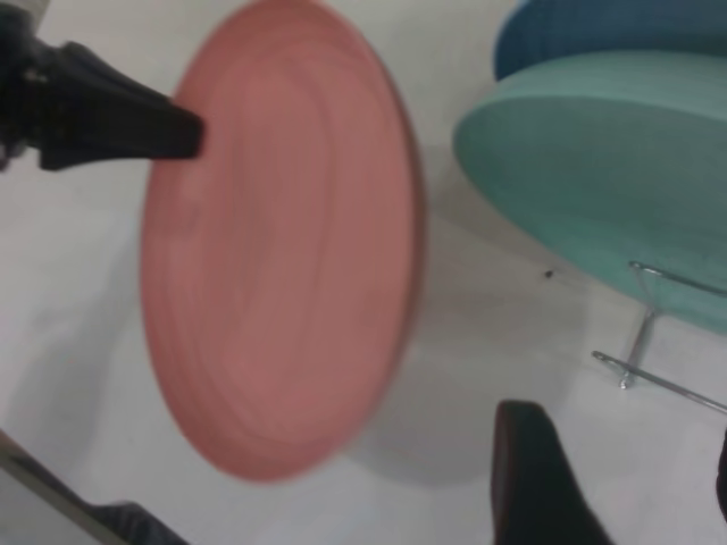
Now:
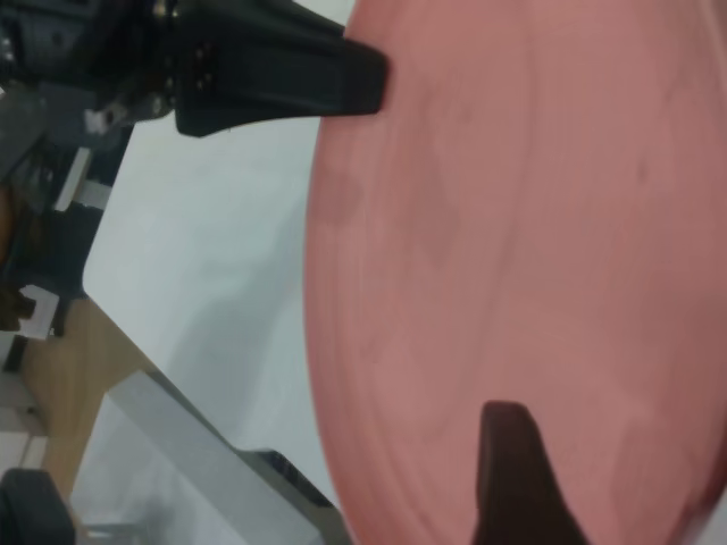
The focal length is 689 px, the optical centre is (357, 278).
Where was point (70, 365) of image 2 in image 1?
out of view
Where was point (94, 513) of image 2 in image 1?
out of view
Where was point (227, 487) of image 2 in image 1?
out of view
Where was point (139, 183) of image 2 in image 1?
out of view
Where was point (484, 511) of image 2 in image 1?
on the gripper
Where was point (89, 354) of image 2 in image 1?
out of view
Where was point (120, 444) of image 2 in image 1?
out of view
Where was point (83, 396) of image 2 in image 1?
out of view
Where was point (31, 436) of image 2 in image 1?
out of view
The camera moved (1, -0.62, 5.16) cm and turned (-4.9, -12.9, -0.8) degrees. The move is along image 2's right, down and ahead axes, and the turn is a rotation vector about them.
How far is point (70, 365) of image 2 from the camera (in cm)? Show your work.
In image 1: out of view, so can't triangulate
Depth ≈ 210.0 cm
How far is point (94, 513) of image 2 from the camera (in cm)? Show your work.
In image 1: out of view, so can't triangulate
Depth ≈ 117.3 cm
